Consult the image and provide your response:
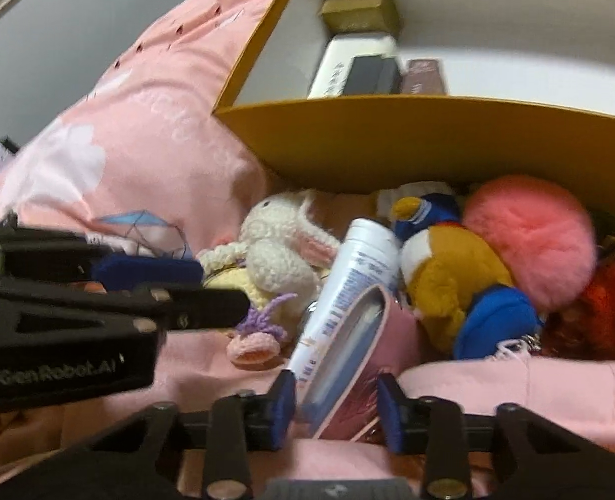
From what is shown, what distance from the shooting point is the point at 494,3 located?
26.6 cm

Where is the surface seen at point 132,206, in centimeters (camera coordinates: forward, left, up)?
(25.8, 13.0, 3.5)

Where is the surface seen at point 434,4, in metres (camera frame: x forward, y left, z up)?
(0.297, -0.116, 0.245)

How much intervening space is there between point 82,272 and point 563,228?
0.752ft

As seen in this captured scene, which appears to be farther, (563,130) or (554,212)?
(554,212)

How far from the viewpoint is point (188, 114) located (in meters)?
0.270

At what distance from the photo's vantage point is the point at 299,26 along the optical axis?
11.34 inches

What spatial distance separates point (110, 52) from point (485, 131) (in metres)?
1.438

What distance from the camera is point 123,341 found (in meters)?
0.094

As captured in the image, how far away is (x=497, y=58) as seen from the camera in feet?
0.901

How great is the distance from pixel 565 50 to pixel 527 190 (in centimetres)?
20.8

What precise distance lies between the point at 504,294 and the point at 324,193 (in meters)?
0.163

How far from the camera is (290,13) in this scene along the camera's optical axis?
0.274m

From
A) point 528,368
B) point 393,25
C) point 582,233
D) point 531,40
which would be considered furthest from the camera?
point 393,25

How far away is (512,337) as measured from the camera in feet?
0.481

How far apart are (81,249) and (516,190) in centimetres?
21.2

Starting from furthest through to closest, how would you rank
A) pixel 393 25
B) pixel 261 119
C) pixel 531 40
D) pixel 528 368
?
pixel 393 25 > pixel 531 40 > pixel 261 119 > pixel 528 368

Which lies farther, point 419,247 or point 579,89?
point 579,89

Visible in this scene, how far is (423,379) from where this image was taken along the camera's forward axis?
0.449 ft

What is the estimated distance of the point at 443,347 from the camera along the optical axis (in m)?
0.163

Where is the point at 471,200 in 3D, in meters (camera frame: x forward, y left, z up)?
(0.194, -0.090, 0.029)

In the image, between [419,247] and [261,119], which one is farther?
[261,119]

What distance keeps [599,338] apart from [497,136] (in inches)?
4.63
